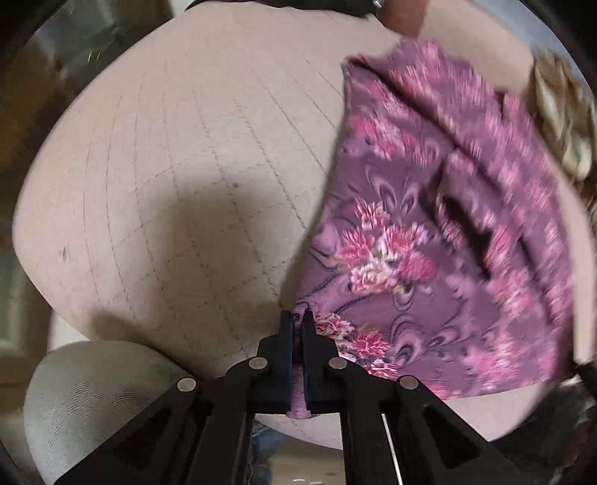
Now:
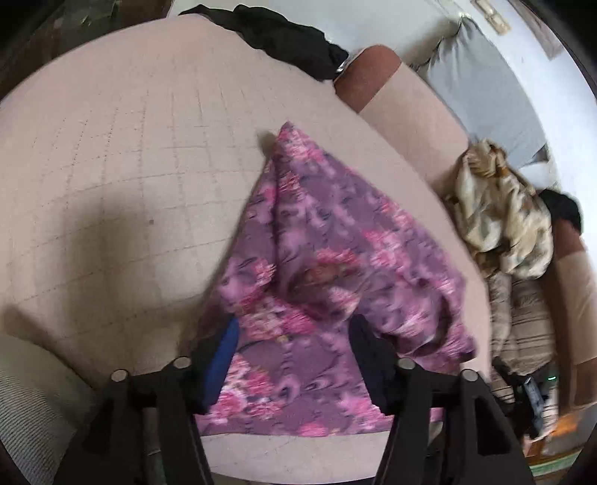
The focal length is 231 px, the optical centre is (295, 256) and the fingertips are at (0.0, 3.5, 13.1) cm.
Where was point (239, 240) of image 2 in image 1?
[334, 181]
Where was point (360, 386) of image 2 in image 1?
[486, 338]
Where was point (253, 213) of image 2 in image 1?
[345, 148]
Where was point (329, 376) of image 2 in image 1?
[454, 327]
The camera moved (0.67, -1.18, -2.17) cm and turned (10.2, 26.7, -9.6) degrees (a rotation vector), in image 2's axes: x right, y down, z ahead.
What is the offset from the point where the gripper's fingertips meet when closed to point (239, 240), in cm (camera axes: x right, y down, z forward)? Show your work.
Match in image 1: (334, 181)
Lens distortion: too large to triangulate
Estimated depth: about 17.8 cm
Right of the camera = (x - centre x) * depth / focal length = (239 - 295) * 17.8 / 231 = -4.3 cm
Down from the camera = (y - centre y) * depth / focal length = (240 - 256) * 17.8 / 231 = -1.2 cm
Offset = (right, down, depth) - fingertips = (-4.3, -1.2, 17.8) - (0.0, 3.5, 13.1) = (-4.3, -4.7, 4.7) cm
Between the fingers? no
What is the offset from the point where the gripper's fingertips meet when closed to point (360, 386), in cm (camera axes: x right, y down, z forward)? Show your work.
Match in image 1: (486, 338)
Lens distortion: too large to triangulate
Estimated depth: about 19.8 cm
Right of the camera: about 6.5 cm
Down from the camera: about 13.0 cm
Offset = (right, down, depth) - fingertips = (6.5, 13.0, 19.8) - (0.0, 3.5, 13.1) = (6.5, 9.5, 6.7) cm
Between the fingers? no
